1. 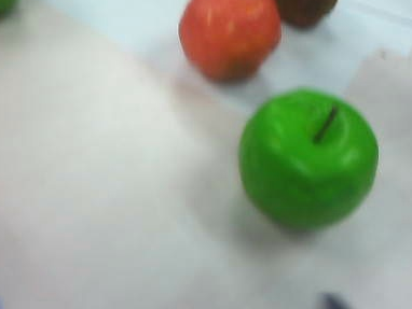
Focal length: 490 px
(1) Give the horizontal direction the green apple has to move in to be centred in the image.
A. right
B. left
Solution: B
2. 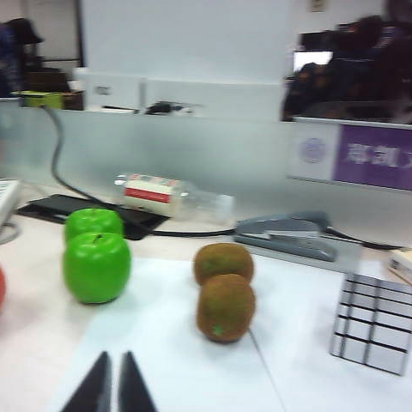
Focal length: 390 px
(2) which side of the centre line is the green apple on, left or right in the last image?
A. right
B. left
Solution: B
